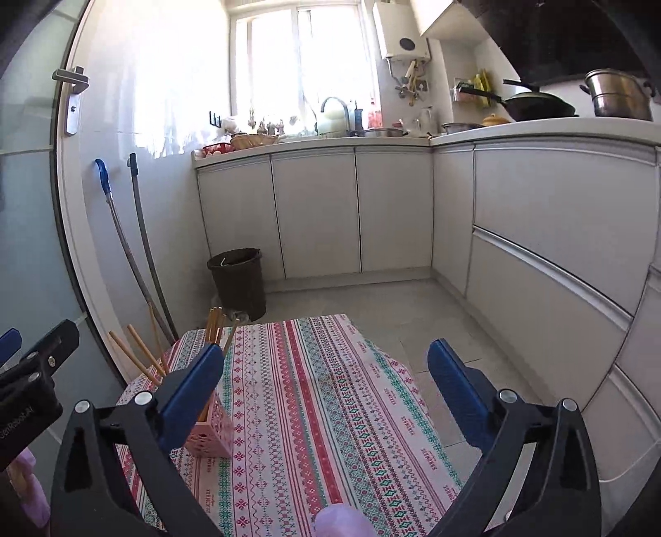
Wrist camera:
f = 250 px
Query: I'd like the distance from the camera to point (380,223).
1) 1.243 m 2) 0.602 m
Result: 1
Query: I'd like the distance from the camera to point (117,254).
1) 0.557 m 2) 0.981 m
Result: 1
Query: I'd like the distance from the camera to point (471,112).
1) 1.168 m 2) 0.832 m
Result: 1
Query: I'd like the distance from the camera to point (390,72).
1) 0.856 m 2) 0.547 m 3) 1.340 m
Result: 3
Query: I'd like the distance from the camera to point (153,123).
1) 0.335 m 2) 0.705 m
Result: 2
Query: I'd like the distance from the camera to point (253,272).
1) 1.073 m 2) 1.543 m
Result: 1
